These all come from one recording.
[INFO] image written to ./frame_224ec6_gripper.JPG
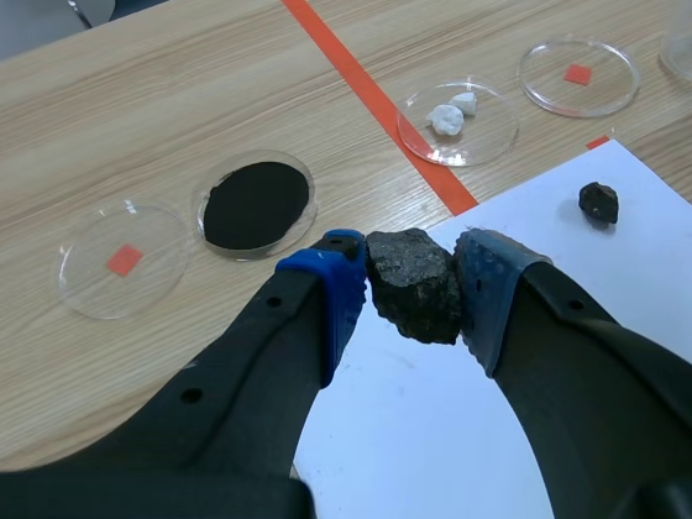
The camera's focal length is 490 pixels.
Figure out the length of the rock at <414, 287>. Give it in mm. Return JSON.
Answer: {"result_mm": 35}
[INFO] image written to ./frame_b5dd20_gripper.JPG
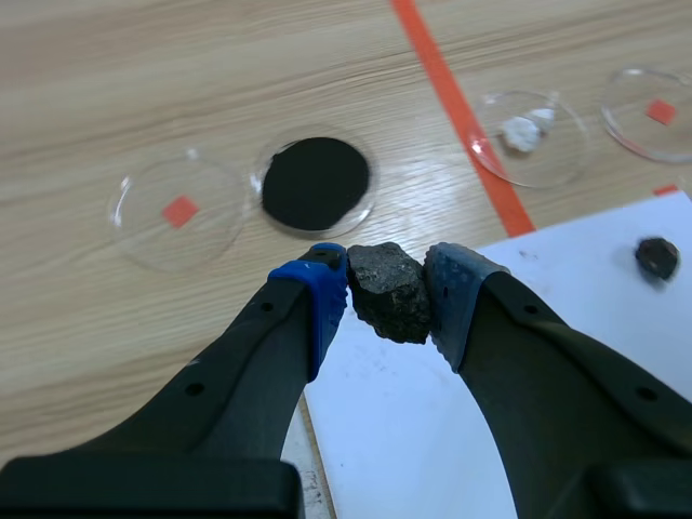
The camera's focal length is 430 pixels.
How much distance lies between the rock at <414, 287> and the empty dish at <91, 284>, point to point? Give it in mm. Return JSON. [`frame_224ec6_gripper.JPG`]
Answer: {"result_mm": 280}
